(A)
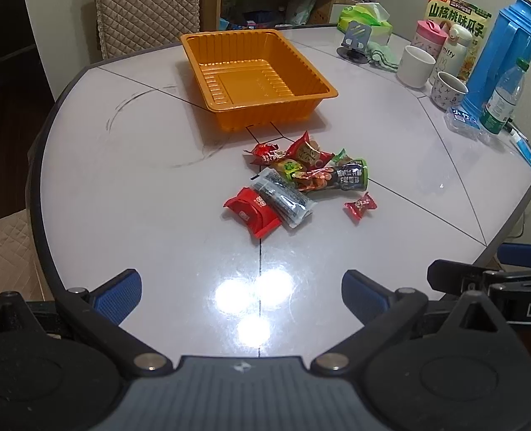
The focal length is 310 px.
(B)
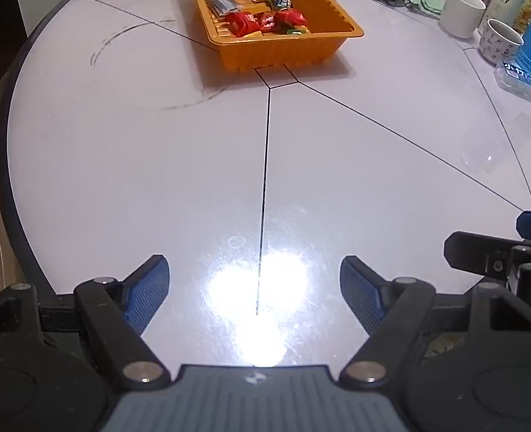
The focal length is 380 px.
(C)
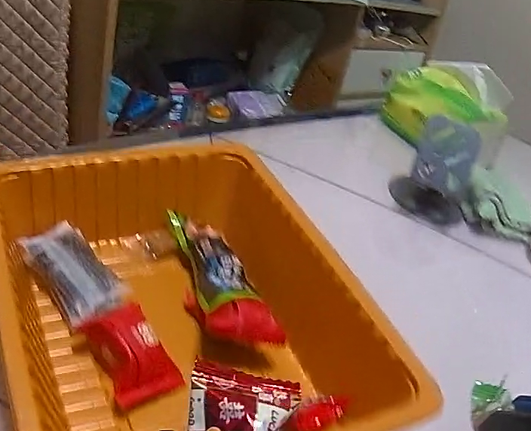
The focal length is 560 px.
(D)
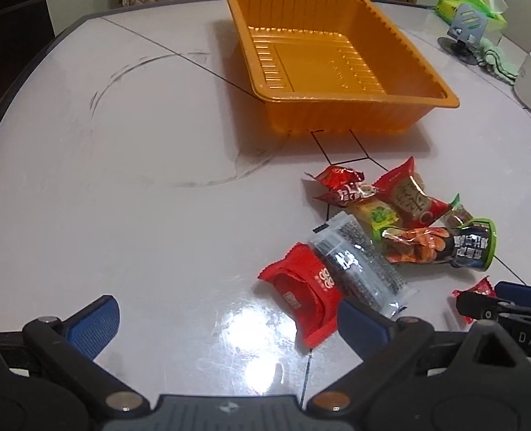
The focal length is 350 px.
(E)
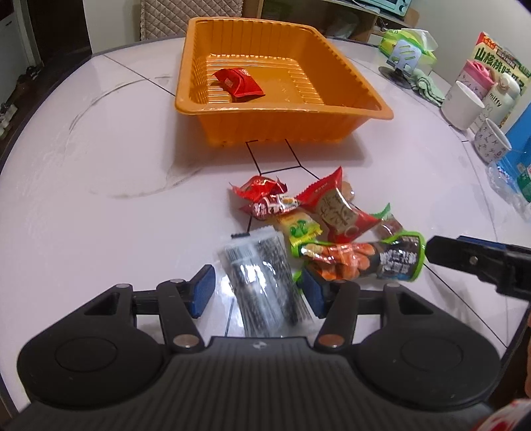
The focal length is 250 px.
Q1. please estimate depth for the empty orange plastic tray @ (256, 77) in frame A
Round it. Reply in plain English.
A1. Close to 58 cm.

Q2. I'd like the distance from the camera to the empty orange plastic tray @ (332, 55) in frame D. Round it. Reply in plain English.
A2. About 44 cm from the camera.

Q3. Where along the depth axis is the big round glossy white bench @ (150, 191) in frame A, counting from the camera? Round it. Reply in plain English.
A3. It's 40 cm away.

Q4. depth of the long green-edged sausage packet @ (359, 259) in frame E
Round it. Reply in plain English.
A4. Roughly 17 cm from the viewpoint.

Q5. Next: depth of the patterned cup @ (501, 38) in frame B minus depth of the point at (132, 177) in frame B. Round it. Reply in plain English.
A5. by 18 cm

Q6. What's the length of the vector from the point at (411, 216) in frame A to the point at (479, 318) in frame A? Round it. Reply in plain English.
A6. Just about 39 cm.

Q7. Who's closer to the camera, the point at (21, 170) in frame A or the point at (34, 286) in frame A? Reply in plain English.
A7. The point at (34, 286) in frame A is the nearer one.

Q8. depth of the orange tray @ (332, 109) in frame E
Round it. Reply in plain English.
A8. 20 cm.

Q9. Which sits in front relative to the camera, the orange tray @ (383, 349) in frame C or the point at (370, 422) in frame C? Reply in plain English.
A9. Pretty sure it's the point at (370, 422) in frame C.

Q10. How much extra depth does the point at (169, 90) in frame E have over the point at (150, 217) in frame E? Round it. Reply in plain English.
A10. Roughly 9 cm.

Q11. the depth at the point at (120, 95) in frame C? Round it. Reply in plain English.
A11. About 106 cm from the camera.

